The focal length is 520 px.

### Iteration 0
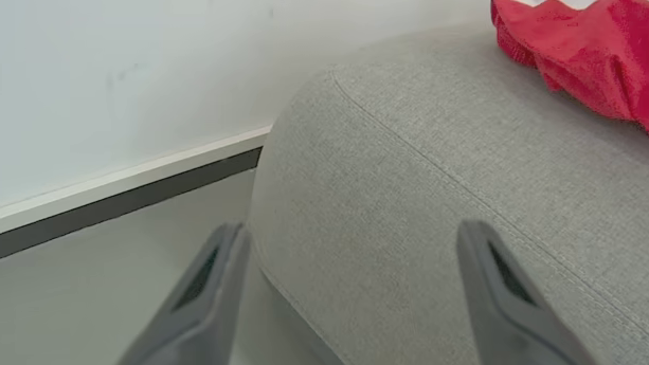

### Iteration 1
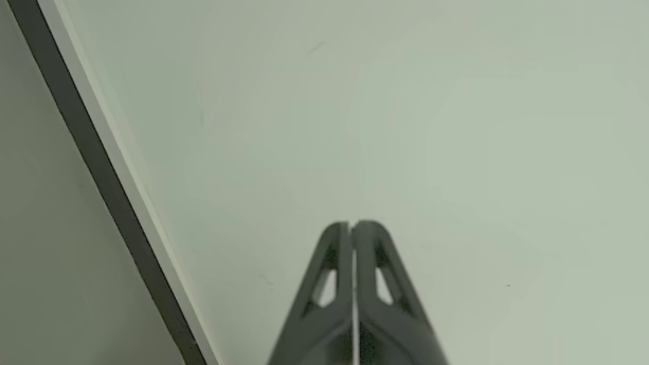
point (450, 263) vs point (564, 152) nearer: point (564, 152)
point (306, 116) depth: 0.694 m
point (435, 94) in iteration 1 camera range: 0.653 m
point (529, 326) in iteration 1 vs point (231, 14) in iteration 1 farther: point (529, 326) in iteration 1
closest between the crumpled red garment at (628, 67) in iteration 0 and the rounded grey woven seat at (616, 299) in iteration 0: the rounded grey woven seat
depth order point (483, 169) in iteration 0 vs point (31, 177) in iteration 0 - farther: point (31, 177) in iteration 0
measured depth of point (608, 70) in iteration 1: 0.610 m
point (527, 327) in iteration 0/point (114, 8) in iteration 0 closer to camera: point (527, 327) in iteration 0
